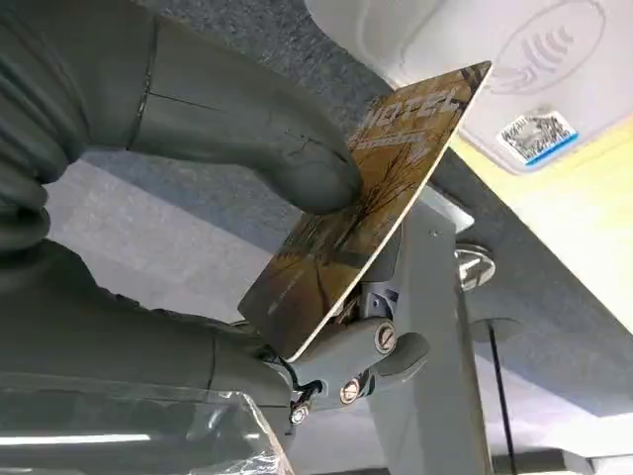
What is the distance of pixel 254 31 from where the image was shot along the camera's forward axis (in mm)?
955

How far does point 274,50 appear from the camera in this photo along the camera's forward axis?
3.258 ft

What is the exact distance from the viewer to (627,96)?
0.468 ft

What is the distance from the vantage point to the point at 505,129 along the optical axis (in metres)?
0.157

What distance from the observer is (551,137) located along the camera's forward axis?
15.9 cm

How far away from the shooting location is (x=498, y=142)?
0.163 meters

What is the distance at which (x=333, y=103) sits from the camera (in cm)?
110.0

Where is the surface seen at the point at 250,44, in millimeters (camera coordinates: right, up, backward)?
(-148, 440, -983)

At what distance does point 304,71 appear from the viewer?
3.386ft

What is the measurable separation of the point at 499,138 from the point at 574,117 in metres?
0.026

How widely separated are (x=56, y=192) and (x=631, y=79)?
167.7cm

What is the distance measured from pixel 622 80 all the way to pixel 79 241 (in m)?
1.912

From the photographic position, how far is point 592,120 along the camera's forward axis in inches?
5.96

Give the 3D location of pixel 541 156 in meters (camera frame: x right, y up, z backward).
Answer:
(0.090, 0.032, -0.166)

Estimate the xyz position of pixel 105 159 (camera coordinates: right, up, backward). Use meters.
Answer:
(-0.642, 0.237, -1.341)
